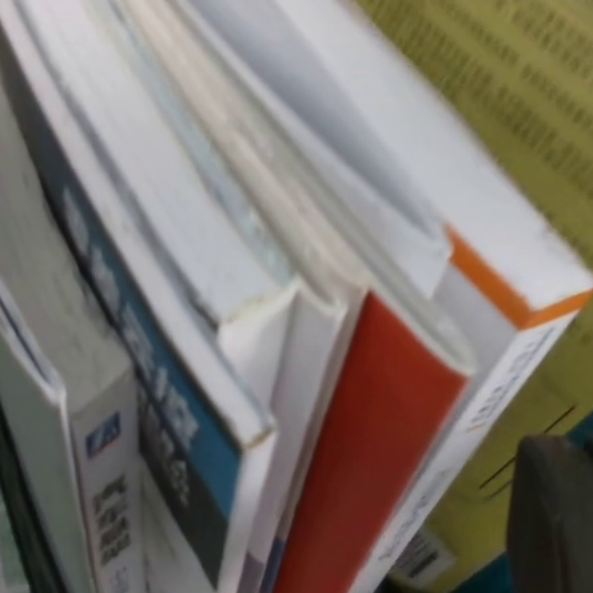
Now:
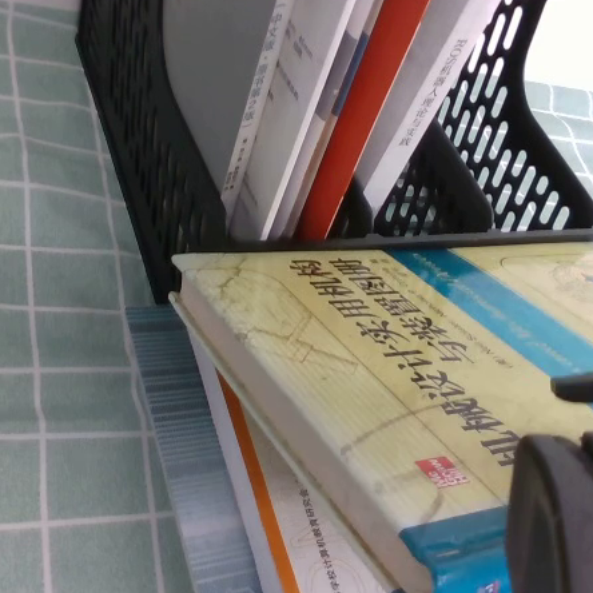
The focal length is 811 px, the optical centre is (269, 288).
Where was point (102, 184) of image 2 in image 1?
out of view
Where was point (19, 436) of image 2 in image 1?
out of view
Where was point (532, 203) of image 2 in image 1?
hidden
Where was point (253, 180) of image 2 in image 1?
out of view
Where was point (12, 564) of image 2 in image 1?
out of view
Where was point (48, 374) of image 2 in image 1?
out of view
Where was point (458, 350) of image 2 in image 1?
out of view
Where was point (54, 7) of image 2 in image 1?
out of view
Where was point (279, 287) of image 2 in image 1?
out of view
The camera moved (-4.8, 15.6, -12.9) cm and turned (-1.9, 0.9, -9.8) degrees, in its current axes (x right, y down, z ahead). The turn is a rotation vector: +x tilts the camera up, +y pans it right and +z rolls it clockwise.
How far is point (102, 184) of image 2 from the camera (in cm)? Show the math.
Same point in image 1: out of view, so can't triangulate
Estimated depth ≈ 51.4 cm
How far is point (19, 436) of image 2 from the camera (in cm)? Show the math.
Same point in image 1: out of view, so can't triangulate
Estimated depth ≈ 39.1 cm
